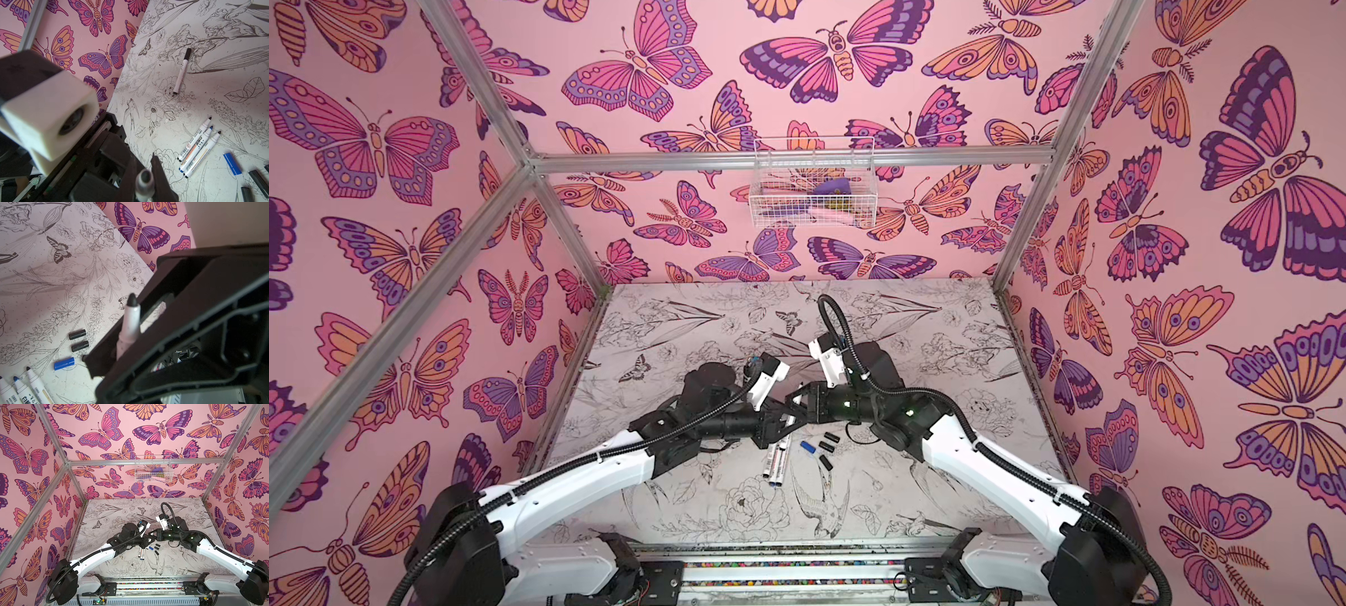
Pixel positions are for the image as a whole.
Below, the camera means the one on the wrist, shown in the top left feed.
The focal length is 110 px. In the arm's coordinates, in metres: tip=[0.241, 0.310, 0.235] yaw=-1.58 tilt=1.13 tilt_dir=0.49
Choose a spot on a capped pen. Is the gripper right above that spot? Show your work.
Capped pen: pixel (182, 70)
Going straight down, the gripper lands at: (217, 158)
Error right in the image ≈ -0.031 m
Error up in the image ≈ 0.222 m
Image right, in the arm's axes = (cos(yaw), sin(yaw)) = (cos(-1.58), sin(-1.58)) = (-0.009, -1.000)
Image up, in the arm's axes = (-sin(yaw), cos(yaw)) = (1.000, -0.009)
Move = error right × image right + error up × image up = -0.031 × (-0.009, -1.000) + 0.222 × (1.000, -0.009) = (0.222, 0.029) m
New position = tip + move = (0.241, 0.310) + (0.222, 0.029) = (0.463, 0.339) m
Distance to move = √(0.222² + 0.029²) = 0.224 m
Lined up (within 0.02 m)? 0.224 ≥ 0.02, so no
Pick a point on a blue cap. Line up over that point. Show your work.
Blue cap: pixel (232, 163)
Going straight down, the gripper lands at: (217, 158)
Error right in the image ≈ 0.026 m
Error up in the image ≈ -0.007 m
Image right, in the arm's axes = (cos(yaw), sin(yaw)) = (cos(-1.58), sin(-1.58)) = (-0.009, -1.000)
Image up, in the arm's axes = (-sin(yaw), cos(yaw)) = (1.000, -0.009)
Move = error right × image right + error up × image up = 0.026 × (-0.009, -1.000) + (-0.007) × (1.000, -0.009) = (-0.007, -0.026) m
New position = tip + move = (0.241, 0.310) + (-0.007, -0.026) = (0.234, 0.284) m
Distance to move = √((-0.007)² + (-0.026)²) = 0.027 m
Lined up before the move (within 0.02 m)? 0.027 ≥ 0.02, so no
